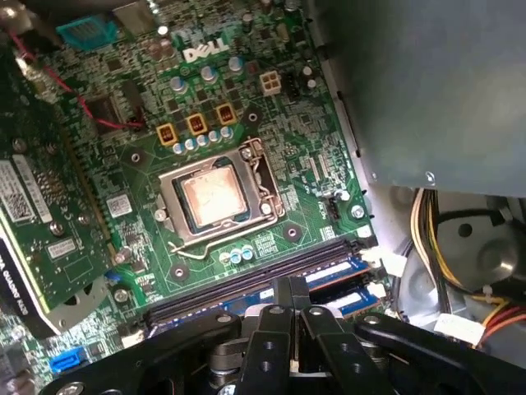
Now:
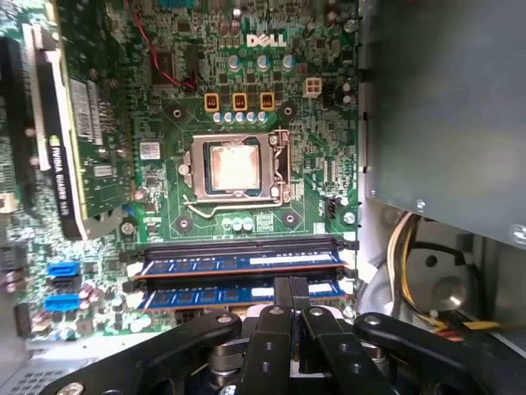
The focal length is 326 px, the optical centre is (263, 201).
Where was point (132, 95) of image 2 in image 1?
[83, 154]
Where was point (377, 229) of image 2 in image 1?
[393, 213]
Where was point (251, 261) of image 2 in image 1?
[262, 295]
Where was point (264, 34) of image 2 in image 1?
[201, 44]
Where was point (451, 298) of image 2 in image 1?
[502, 264]
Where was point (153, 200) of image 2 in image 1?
[139, 257]
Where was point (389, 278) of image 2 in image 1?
[424, 263]
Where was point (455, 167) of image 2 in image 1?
[458, 122]
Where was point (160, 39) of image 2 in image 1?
[94, 86]
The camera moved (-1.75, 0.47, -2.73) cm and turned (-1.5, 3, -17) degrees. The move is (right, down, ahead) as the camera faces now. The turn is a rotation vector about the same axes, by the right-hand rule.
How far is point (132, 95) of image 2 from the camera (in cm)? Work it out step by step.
In image 1: (83, 154)
Lens distortion: small
Corrected for the turn = (83, 154) rotated by (1.5, -3, 17) degrees = (83, 89)
Parallax in x = 83 − 132 = -49 px
Pixels from centre = 83 − 263 = -180 px
Depth = (focal length × move right − pixels from centre × move ahead) ÷ parallax = (326 × (-1.75) − (-180) × (-2.73)) ÷ (-49) = (-570.5 − 491.4) ÷ (-49) = -1061.9 ÷ (-49) = 21.7 cm
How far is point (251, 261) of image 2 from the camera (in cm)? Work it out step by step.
In image 1: (262, 295)
Lens distortion: small
Corrected for the turn = (262, 295) rotated by (1.5, -3, 17) degrees = (219, 279)
Parallax in x = 219 − 251 = -32 px
Pixels from centre = 219 − 263 = -44 px
Depth = (focal length × move right − pixels from centre × move ahead) ÷ parallax = (326 × (-1.75) − (-44) × (-2.73)) ÷ (-32) = (-570.5 − 120.12) ÷ (-32) = -690.62 ÷ (-32) = 21.6 cm
